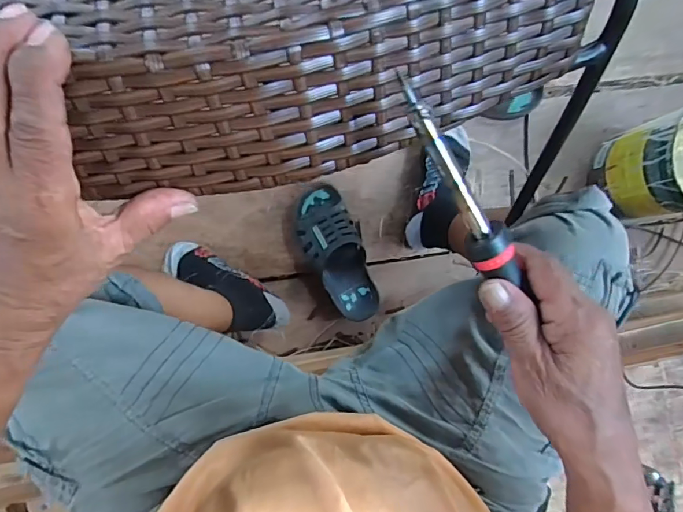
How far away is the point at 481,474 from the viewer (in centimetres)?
38.6

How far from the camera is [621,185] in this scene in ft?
2.568

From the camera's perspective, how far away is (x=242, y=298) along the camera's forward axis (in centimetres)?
68.9

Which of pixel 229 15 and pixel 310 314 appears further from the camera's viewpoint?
pixel 310 314

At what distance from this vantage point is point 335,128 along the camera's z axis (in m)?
0.265

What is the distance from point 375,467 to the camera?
32.1 centimetres

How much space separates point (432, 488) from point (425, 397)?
11.4 centimetres

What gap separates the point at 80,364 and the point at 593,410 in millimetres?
389

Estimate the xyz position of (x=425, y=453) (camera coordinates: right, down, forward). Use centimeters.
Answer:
(6.9, 16.1, 35.7)

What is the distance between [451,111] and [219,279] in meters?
0.505

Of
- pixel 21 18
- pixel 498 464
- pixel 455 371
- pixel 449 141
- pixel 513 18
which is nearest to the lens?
pixel 21 18

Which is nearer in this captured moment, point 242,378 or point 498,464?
point 498,464

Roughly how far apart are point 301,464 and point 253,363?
0.526ft

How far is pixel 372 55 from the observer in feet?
0.813

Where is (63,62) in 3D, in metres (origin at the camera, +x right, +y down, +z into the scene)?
(-0.123, -0.085, 0.223)

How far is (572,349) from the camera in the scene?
0.227m

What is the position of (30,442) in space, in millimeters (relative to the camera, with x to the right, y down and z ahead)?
(-254, 155, 382)

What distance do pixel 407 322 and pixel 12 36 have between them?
1.338 feet

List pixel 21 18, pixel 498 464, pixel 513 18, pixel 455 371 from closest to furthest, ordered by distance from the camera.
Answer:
pixel 21 18, pixel 513 18, pixel 498 464, pixel 455 371

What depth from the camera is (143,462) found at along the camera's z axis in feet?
1.284

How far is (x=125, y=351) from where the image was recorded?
0.414 metres

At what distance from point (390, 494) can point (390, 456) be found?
0.116 feet
